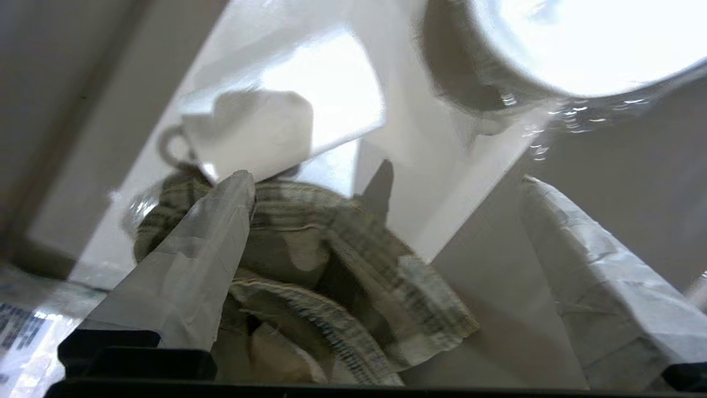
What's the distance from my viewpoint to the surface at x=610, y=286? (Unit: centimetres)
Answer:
Its depth is about 8.6 cm.
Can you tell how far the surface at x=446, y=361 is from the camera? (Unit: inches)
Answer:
About 9.6 in from the camera.
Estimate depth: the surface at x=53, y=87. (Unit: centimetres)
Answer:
It's 20.5 cm away.
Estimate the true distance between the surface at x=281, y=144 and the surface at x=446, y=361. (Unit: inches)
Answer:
About 7.1 in, straight-line.
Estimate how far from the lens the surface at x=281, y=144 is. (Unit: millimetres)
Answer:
Somewhere near 189 mm.
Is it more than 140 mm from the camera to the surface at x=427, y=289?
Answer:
yes
